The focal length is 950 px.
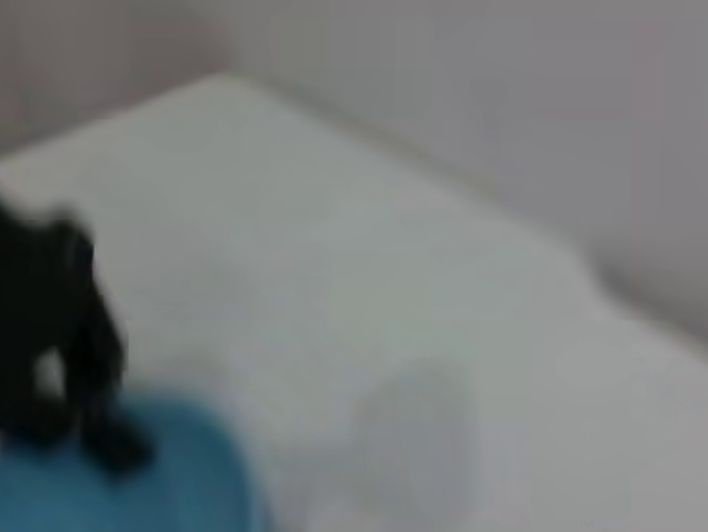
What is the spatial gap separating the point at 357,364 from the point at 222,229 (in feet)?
0.501

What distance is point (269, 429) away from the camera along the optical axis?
42.2cm

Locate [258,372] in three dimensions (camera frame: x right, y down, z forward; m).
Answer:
(-0.046, 0.051, 0.454)

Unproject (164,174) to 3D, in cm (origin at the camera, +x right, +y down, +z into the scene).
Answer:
(-12.4, -5.9, 62.0)

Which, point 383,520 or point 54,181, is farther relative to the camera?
point 54,181

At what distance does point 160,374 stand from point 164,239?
11.9 centimetres

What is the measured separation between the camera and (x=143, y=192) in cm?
60.7

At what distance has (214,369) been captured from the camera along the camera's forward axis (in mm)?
460

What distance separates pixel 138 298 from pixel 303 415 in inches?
5.52

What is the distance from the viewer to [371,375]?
43.9 centimetres

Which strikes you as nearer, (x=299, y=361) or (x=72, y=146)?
(x=299, y=361)

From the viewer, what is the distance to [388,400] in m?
0.425

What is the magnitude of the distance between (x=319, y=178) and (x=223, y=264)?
0.094m

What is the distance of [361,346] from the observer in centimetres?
45.7

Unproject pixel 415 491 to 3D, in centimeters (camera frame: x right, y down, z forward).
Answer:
(2.5, 9.2, 38.3)

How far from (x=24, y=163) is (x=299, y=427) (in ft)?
1.130

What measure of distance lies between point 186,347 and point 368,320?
0.306 ft

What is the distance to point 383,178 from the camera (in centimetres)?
57.7

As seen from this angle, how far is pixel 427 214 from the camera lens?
53.9 cm

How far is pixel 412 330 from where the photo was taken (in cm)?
46.0

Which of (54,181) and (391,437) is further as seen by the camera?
(54,181)
